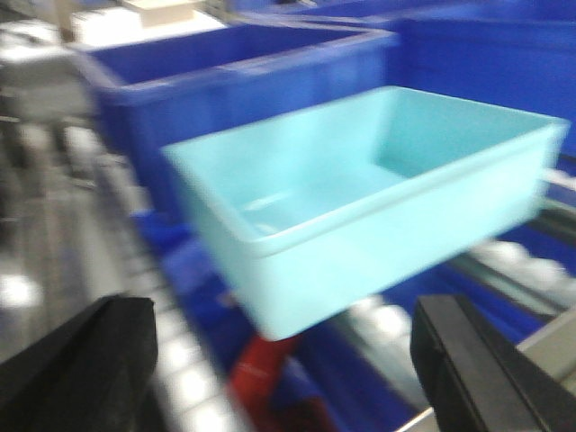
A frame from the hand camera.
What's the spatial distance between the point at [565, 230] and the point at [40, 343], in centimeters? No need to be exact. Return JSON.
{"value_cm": 53}
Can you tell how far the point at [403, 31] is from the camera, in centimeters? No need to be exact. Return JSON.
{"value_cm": 78}
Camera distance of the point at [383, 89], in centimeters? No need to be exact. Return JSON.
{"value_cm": 61}
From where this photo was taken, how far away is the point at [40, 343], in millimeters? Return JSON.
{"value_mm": 89}
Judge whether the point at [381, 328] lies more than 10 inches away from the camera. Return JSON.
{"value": true}
